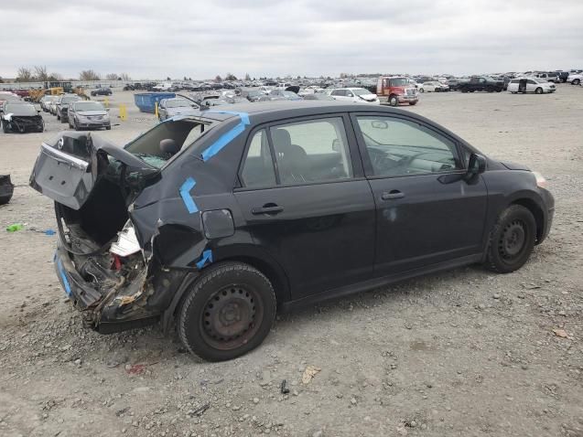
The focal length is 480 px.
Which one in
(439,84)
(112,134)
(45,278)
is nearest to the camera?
(45,278)

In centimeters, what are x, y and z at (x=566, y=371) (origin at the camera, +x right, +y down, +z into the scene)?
(184, 102, 323)

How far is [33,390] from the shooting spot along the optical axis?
3.14 meters

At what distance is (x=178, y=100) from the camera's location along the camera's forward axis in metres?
27.6

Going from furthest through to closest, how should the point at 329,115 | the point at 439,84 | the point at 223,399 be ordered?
1. the point at 439,84
2. the point at 329,115
3. the point at 223,399

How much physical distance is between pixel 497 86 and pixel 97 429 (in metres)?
54.2

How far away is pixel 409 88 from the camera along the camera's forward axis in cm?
3515

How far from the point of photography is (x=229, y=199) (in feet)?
10.7

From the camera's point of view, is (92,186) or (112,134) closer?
(92,186)

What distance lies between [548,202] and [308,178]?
9.17ft

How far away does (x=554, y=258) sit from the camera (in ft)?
16.8

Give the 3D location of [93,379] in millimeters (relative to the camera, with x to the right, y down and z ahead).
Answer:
(-1335, 1091, 3263)

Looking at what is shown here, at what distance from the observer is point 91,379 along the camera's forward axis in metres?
3.26

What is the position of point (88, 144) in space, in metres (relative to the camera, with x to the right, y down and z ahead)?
(-1.35, -0.49, 3.22)

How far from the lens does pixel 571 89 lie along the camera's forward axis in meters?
48.9

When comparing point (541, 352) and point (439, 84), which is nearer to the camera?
point (541, 352)

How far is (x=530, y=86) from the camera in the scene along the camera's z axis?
43.9 meters

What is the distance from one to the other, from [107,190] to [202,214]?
1.05 metres

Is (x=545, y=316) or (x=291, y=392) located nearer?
(x=291, y=392)

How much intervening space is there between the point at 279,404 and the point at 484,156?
2.89 m

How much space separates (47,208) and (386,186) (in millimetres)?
6067

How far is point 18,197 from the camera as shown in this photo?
8.55 meters

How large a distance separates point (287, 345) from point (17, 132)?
77.5 ft
